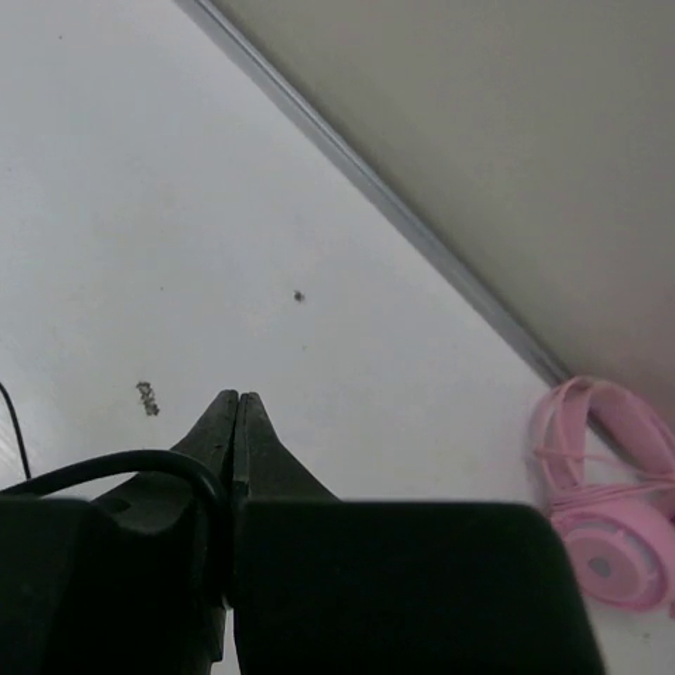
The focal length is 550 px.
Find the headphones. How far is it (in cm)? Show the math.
Position in the image: (627, 535)
Edge pixels: (595, 380), (649, 611)
Apparent size = √((649 − 595)² + (611 − 380)²) = 237 px
Real size ≈ 20.5 cm
Depth = focal length × real size / apparent size = 550 × 20.5 / 237 = 47.6 cm
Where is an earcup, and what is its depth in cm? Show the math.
Position in the image: (633, 563)
Edge pixels: (606, 503), (653, 608)
Apparent size = √((653 − 606)² + (608 − 503)²) = 115 px
Real size ≈ 8.8 cm
Depth = focal length × real size / apparent size = 550 × 8.8 / 115 = 42.1 cm
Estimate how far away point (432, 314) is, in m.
0.556
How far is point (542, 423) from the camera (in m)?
0.536
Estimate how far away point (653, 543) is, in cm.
43.3
